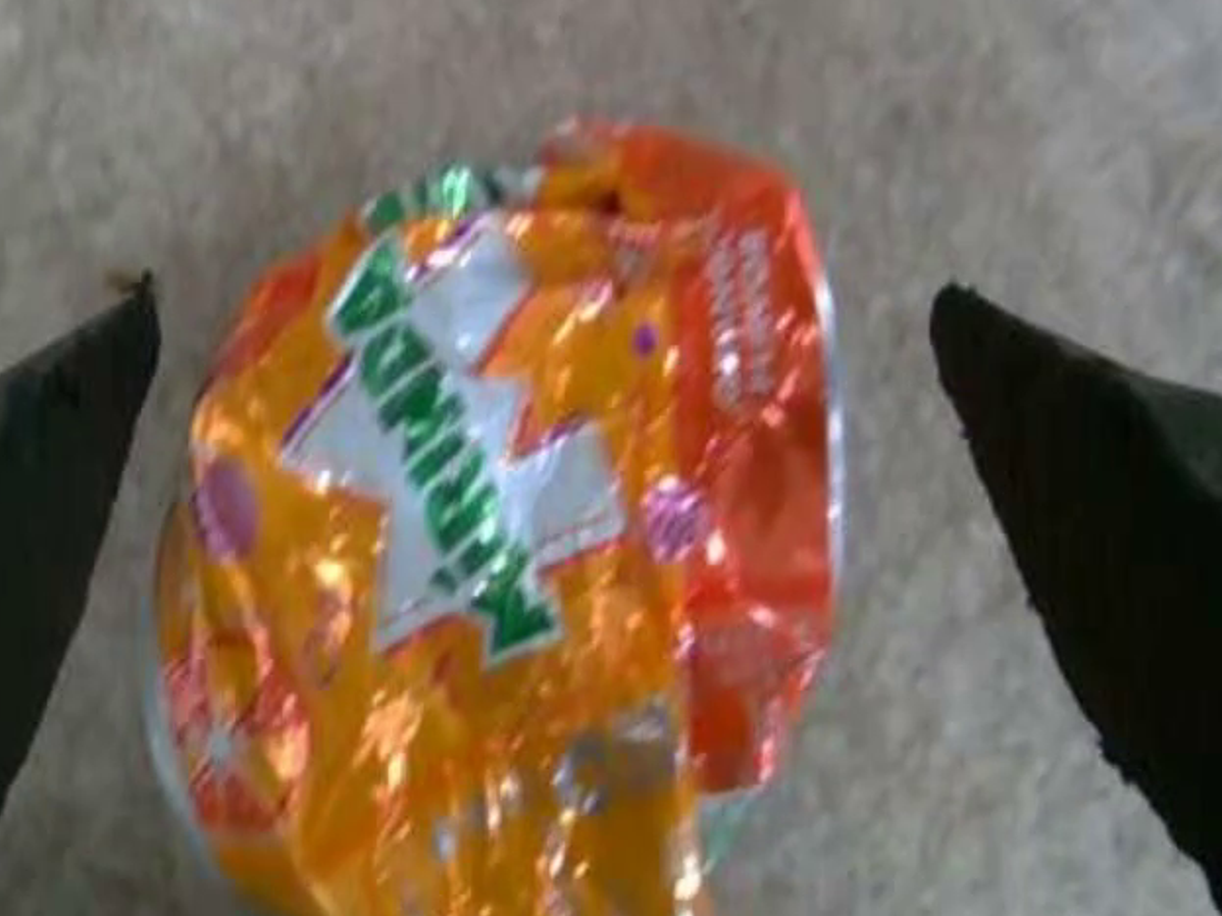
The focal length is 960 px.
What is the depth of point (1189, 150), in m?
0.15
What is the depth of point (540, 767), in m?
0.12
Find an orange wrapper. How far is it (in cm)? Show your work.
Location: (501, 577)
Edges: (168, 532), (833, 541)
Span in pixels = sqrt((833 - 168)^2 + (541 - 532)^2) = 665 px
Real span ≈ 8.9 cm
Depth = focal length * real span / span in pixels = 960 * 8.9 / 665 = 12.8 cm
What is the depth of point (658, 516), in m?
0.12
